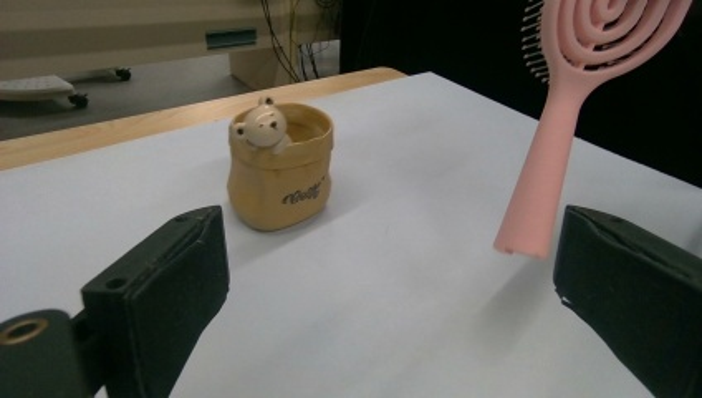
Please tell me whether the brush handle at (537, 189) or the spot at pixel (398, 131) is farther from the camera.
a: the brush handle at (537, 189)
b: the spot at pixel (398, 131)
b
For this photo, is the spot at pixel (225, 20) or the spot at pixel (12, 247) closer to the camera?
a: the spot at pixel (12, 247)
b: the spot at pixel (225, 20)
a
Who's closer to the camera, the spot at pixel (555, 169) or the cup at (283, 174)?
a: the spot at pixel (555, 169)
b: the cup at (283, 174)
a
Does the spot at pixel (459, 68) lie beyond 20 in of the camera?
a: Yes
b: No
a
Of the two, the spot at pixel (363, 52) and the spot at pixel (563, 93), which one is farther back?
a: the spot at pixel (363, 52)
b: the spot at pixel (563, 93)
a
